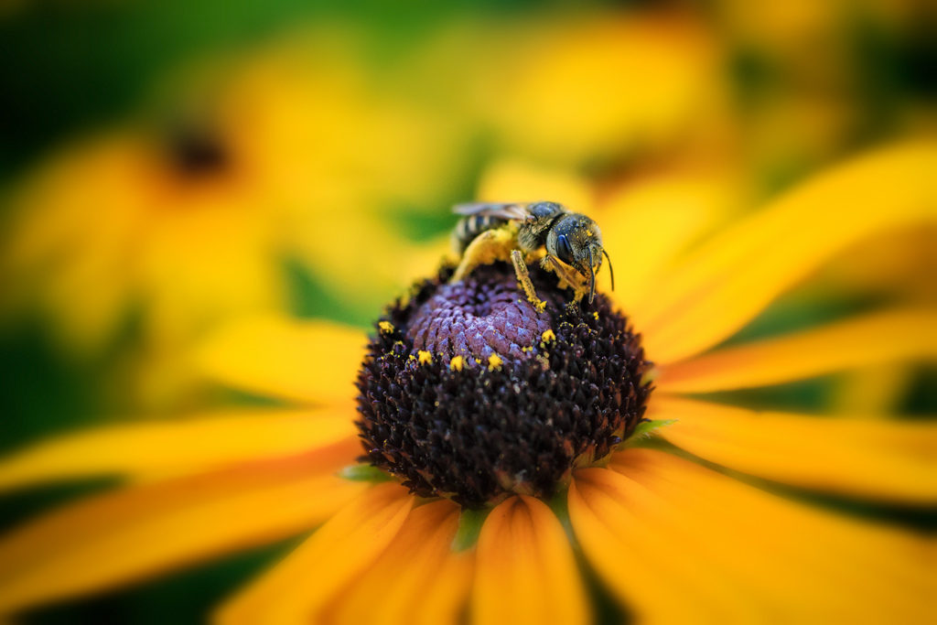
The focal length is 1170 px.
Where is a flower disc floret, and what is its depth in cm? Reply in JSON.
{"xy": [498, 386], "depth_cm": 5.9}
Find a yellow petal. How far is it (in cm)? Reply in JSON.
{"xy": [285, 358], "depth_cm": 7.6}
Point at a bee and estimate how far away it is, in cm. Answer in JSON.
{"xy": [530, 239], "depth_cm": 6.6}
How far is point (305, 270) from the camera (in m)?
0.10
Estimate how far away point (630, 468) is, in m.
0.06
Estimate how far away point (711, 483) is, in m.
0.06
